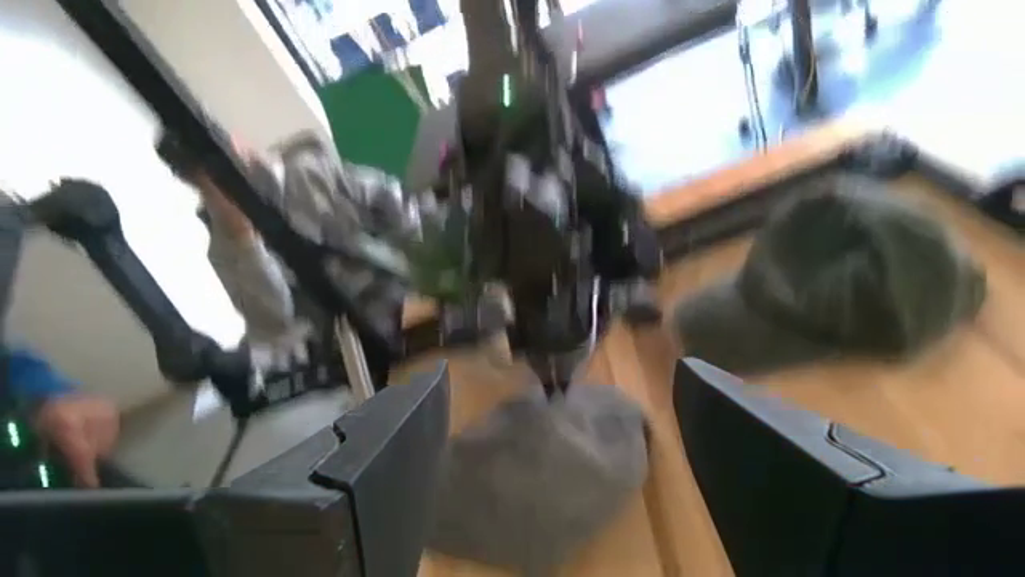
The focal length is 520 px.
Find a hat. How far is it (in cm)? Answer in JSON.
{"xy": [859, 282], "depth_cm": 44.2}
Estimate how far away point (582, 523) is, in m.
0.461
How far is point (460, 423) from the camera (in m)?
0.623
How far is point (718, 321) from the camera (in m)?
0.522
